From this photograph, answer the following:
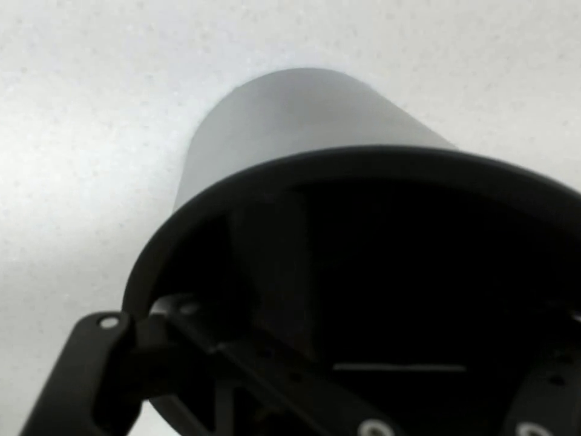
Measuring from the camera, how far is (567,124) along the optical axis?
0.982 feet

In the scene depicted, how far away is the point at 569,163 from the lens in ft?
1.03

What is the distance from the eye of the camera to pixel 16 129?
0.25 meters

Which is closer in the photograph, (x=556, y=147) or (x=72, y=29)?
(x=72, y=29)

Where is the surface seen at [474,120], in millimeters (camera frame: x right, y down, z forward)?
(116, -62, 289)

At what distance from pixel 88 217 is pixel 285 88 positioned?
0.16m

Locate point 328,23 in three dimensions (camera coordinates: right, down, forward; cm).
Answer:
(2.1, -10.7, 24.7)

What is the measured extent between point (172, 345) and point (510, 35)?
0.26m

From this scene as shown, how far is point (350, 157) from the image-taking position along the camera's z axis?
0.373ft

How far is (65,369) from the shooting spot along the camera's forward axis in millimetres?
92

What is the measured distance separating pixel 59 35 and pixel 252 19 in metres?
0.10

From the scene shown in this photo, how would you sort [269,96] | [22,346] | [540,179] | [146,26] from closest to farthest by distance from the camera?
[540,179]
[269,96]
[146,26]
[22,346]

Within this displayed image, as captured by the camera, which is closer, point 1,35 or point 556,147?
point 1,35

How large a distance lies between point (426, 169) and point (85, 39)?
205mm

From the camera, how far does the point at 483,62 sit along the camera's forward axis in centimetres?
27.1

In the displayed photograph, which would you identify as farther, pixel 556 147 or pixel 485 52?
pixel 556 147

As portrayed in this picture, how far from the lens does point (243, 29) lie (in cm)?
24.2

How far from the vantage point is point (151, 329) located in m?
0.11

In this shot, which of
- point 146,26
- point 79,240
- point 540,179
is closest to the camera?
point 540,179

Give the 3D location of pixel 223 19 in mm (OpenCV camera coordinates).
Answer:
(-36, -107, 238)

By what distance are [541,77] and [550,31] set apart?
2.6 cm

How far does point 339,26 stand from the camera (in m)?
0.25

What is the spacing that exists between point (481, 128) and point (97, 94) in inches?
9.31
